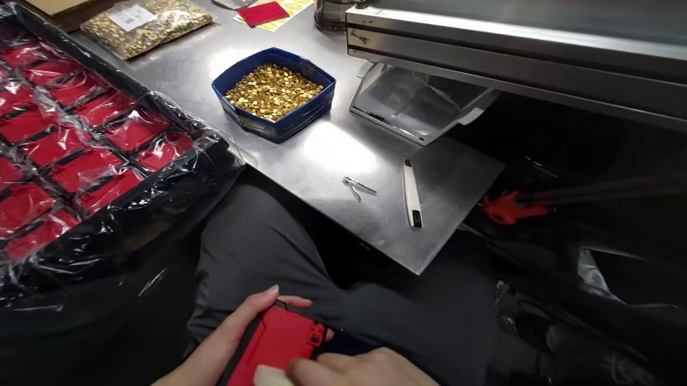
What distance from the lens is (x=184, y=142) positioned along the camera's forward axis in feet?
1.18

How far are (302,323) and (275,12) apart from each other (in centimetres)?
74.1

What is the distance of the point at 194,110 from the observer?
39.9 cm

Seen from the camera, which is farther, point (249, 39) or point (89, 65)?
point (249, 39)

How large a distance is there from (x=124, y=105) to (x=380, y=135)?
1.480ft

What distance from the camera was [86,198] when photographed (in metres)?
0.33

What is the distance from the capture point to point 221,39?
1.483 ft

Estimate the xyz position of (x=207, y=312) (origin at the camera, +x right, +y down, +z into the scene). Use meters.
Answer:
(-0.181, 0.205, 0.364)

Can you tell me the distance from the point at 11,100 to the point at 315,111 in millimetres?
527

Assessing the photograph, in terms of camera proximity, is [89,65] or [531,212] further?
[531,212]

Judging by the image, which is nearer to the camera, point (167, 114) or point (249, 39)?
point (167, 114)

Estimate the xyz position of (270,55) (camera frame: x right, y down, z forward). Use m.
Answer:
(-0.120, -0.302, 0.370)

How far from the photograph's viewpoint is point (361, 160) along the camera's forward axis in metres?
0.45

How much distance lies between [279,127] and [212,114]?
0.15 m

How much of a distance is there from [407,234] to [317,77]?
0.36 metres

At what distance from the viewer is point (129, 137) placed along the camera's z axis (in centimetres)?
35.6

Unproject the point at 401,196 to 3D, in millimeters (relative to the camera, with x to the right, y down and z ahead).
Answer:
(90, 4, 437)

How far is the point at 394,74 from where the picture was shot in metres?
0.46

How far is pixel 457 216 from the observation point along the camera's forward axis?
17.54 inches

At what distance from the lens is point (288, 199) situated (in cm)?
45.0

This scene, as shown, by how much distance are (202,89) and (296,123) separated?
0.719 feet
